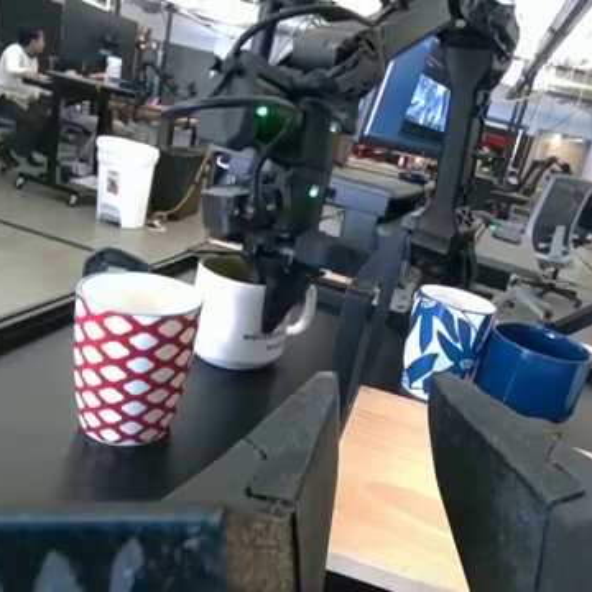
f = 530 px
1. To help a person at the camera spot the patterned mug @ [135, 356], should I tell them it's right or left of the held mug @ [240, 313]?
Left.
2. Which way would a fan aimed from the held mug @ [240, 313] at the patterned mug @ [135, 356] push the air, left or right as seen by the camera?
Left.
